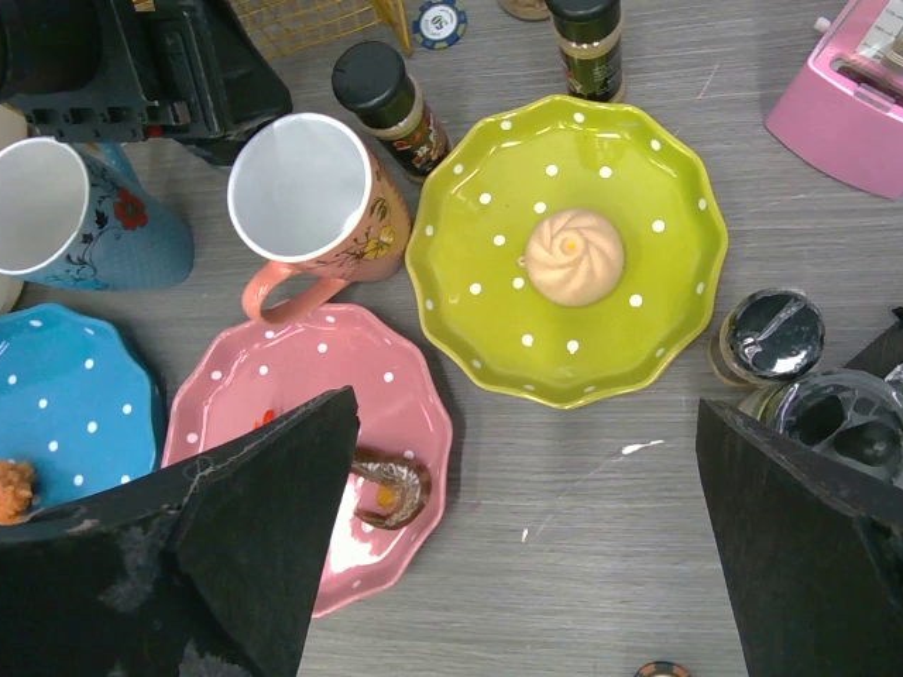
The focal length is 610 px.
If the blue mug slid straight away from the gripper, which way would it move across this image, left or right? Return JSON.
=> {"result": "left"}
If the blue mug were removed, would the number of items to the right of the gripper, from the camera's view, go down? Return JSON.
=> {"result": "no"}
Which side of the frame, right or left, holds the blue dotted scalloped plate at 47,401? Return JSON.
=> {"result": "left"}
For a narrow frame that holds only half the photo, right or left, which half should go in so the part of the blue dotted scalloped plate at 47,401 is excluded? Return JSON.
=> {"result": "right"}
